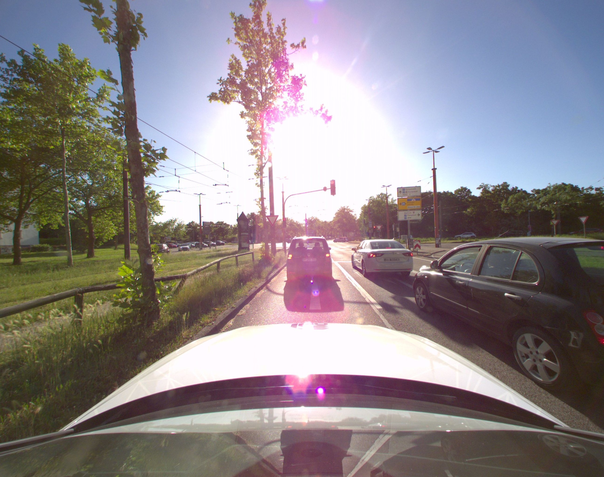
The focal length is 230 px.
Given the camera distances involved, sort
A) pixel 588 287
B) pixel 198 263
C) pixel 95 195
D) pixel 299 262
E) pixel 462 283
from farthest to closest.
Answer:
1. pixel 95 195
2. pixel 198 263
3. pixel 299 262
4. pixel 462 283
5. pixel 588 287

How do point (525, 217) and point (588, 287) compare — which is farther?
point (525, 217)

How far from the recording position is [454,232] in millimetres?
64065

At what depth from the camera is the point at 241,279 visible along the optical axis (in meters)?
7.51

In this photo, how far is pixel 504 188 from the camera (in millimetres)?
59869

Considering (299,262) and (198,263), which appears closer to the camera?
(299,262)

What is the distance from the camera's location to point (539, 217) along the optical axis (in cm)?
5505

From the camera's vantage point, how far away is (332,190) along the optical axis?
1698 centimetres

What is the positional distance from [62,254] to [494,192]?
3601 inches

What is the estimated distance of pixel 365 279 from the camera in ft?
27.5

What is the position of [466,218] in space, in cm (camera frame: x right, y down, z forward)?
(4163, -469, 5864)

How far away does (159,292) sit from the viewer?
3911 millimetres

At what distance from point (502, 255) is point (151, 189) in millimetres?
35520

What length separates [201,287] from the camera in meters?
5.34

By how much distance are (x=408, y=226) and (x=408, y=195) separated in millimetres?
49621

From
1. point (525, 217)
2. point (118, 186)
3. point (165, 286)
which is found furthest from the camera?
point (525, 217)

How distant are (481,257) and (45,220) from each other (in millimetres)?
44307

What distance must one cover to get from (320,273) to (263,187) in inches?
257

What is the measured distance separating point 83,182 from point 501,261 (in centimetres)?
3829

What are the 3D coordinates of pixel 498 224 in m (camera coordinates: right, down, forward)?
(49.67, -3.22, 58.54)

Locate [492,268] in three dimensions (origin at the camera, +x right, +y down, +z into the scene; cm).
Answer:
(277, 46, 337)

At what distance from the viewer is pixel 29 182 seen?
2211 cm
